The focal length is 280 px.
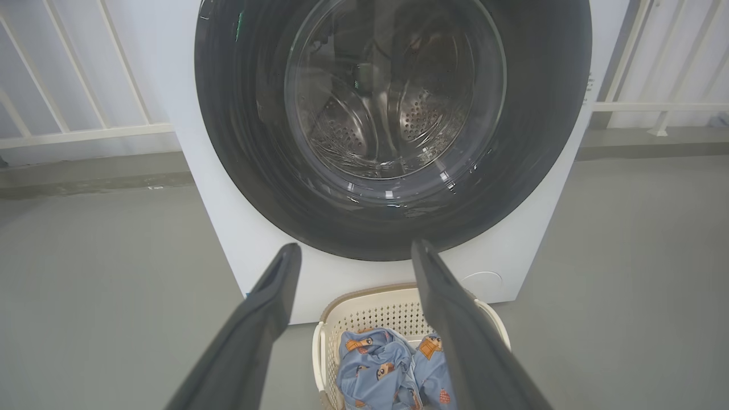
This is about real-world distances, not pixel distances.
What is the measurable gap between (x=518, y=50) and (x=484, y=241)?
318 mm

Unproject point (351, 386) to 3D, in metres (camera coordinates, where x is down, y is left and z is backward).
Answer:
(0.283, 0.017, -0.422)

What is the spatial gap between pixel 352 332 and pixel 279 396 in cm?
16.6

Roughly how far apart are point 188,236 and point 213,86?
70.3 centimetres

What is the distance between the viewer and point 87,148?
1.047 meters

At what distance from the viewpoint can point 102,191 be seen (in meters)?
1.043

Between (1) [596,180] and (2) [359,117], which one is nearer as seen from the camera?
(2) [359,117]

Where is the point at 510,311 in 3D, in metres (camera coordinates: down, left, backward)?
(0.249, -0.326, -0.621)

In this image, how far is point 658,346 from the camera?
0.529 metres

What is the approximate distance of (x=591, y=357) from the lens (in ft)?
1.720

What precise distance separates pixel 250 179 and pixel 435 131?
0.927ft

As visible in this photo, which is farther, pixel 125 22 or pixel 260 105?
pixel 125 22

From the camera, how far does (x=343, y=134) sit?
424 mm

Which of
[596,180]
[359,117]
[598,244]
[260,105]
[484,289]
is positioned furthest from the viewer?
[596,180]

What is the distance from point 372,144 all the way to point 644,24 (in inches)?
53.16

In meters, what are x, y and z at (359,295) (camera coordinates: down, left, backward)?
(0.180, 0.008, -0.525)

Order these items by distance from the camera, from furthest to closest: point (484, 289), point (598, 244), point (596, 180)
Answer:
point (596, 180)
point (598, 244)
point (484, 289)

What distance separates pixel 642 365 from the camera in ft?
1.646

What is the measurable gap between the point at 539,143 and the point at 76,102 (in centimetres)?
137.1

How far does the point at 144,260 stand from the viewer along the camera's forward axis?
2.567 feet

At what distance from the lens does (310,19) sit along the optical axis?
318mm

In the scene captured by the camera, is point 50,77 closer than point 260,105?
No

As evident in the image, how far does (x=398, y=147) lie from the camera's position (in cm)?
44.9
